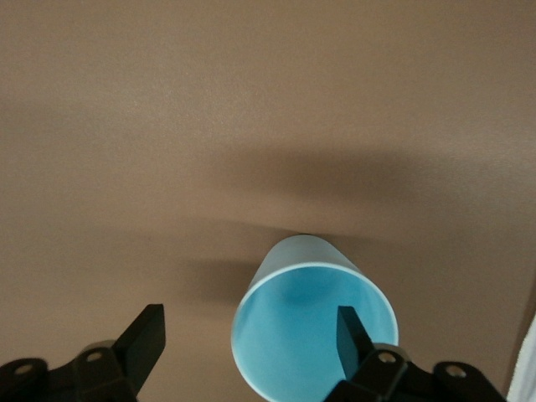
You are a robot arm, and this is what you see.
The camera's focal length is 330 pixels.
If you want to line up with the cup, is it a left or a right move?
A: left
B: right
B: right
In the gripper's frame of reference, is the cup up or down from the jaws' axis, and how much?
0.019 m down
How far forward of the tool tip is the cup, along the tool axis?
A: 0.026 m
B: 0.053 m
A: 0.026 m
